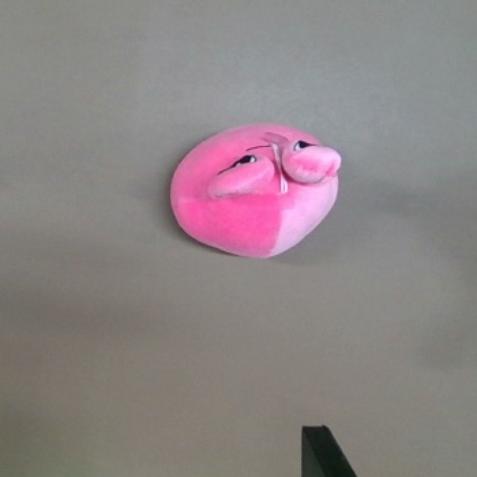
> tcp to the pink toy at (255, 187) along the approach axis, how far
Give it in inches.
13.6 in.
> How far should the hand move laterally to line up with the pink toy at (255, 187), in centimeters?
Right: 8.4 cm.
